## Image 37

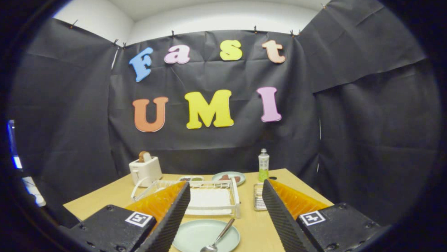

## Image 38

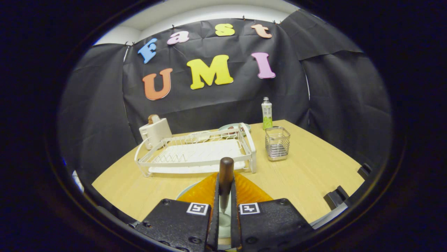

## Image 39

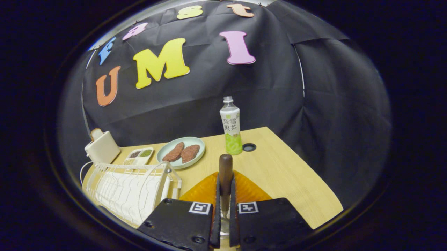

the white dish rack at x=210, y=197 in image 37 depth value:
23.4 inches
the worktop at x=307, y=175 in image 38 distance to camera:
9.4 inches
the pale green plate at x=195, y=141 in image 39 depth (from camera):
19.1 inches
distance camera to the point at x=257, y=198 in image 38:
3.1 inches
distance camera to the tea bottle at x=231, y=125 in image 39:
12.9 inches
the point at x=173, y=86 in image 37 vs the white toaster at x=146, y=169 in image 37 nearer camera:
the white toaster at x=146, y=169 in image 37
